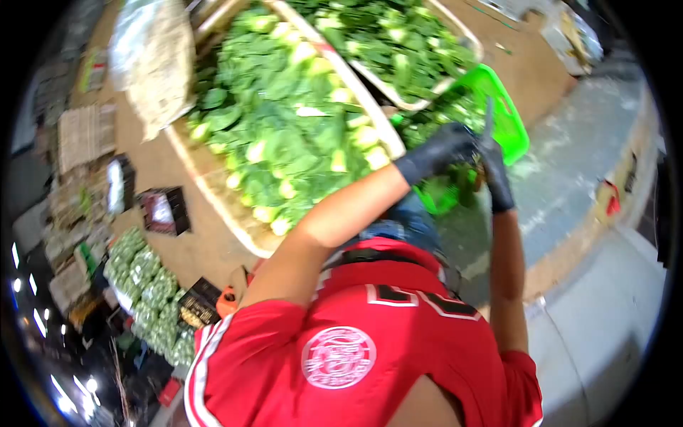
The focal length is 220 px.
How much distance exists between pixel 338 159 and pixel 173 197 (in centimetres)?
163.4

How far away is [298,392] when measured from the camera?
0.116m

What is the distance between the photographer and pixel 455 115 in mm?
985

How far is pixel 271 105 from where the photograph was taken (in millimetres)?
498

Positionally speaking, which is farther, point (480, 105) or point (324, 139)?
point (480, 105)

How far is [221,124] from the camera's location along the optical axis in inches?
20.58

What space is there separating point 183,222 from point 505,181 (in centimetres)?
209.1

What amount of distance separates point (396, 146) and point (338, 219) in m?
0.240

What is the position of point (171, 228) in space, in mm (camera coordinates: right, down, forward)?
(-1471, 131, 1507)

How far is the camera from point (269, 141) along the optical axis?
521 mm

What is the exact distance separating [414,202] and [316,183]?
1.196 feet

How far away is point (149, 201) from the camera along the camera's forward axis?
1470mm

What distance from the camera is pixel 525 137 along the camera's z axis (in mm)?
735

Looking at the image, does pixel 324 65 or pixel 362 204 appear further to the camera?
pixel 324 65

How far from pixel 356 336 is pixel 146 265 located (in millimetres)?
2781

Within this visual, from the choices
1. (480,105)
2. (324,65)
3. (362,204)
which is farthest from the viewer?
(480,105)

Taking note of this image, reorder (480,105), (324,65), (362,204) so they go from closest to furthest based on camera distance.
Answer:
(362,204) → (324,65) → (480,105)

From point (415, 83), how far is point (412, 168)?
54.3cm

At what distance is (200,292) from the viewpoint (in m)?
1.748

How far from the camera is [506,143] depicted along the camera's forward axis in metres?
0.828

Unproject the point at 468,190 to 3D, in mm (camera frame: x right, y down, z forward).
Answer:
(247, -44, 364)

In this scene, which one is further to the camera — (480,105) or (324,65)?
(480,105)

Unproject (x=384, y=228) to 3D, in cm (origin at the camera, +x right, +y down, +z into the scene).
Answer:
(9.1, 3.0, 43.0)
